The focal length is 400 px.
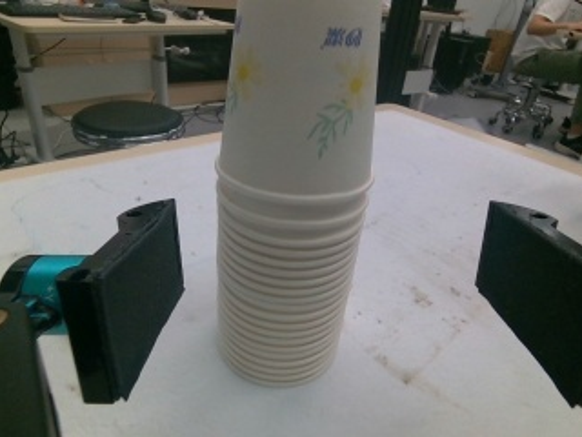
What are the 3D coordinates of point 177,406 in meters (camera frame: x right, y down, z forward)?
(-0.056, 0.093, 0.194)

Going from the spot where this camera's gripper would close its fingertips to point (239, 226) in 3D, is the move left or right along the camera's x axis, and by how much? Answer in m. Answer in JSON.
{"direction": "left", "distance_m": 0.034}

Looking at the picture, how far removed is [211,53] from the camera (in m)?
2.627

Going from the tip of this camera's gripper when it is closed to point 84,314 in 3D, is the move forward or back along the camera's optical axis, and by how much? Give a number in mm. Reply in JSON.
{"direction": "back", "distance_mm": 46}

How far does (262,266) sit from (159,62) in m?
1.875

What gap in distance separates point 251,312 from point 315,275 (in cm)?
3.7

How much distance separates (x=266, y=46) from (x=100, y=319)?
0.106 m

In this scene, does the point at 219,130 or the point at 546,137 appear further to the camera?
the point at 546,137

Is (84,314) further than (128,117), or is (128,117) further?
(128,117)

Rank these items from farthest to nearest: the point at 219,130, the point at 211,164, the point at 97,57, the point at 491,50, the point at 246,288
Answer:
the point at 491,50 > the point at 219,130 > the point at 97,57 > the point at 211,164 > the point at 246,288

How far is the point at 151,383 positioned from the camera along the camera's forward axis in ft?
0.669

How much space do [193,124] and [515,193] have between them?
7.021 ft

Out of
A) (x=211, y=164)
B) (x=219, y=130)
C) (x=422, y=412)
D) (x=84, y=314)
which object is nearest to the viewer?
(x=84, y=314)

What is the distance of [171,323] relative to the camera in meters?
0.241

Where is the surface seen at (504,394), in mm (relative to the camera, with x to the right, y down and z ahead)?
(120, 99, 220)

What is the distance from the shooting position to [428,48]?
264.1cm

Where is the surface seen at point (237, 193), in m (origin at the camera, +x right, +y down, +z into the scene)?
(-0.022, -0.010, 0.165)

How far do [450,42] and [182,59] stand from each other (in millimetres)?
2577

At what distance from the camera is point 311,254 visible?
0.552 feet

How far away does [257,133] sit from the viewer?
0.150 metres

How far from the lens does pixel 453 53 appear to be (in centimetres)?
375.4

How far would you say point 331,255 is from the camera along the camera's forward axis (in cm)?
17.4

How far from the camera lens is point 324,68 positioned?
0.446 ft

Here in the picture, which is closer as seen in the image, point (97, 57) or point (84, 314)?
point (84, 314)

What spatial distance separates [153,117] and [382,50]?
0.839m

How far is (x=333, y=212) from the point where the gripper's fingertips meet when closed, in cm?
5.2

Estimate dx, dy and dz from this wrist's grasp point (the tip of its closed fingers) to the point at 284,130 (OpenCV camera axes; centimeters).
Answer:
(-1.4, -3.9, 3.3)
